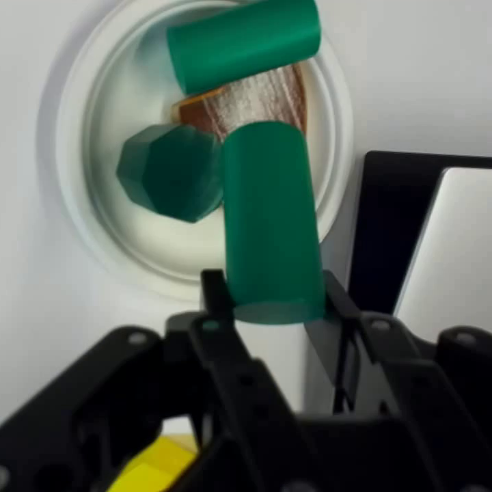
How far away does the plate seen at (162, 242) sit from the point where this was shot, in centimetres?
Roughly 24.8 centimetres
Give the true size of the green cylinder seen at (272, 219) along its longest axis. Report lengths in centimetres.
Roughly 6.6 centimetres
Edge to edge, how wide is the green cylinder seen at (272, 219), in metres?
Roughly 0.029 metres
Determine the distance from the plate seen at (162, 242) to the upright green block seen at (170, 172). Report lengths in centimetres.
Roughly 5.6 centimetres
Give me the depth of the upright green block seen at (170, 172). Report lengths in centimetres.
Roughly 19.9 centimetres
